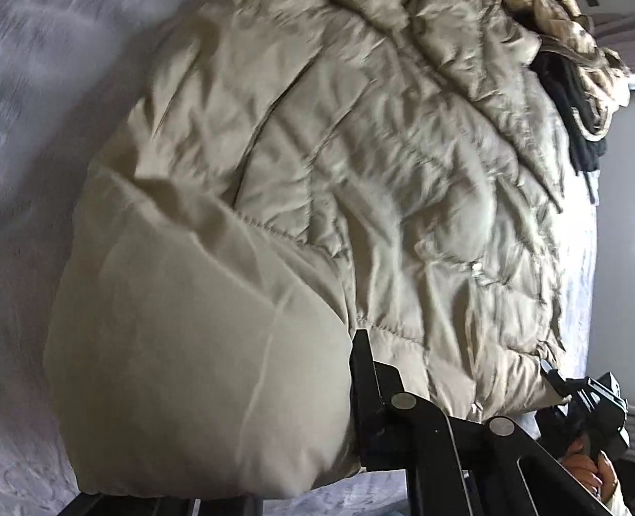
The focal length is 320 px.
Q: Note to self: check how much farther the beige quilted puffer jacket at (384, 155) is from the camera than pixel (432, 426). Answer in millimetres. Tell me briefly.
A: Approximately 117 mm.
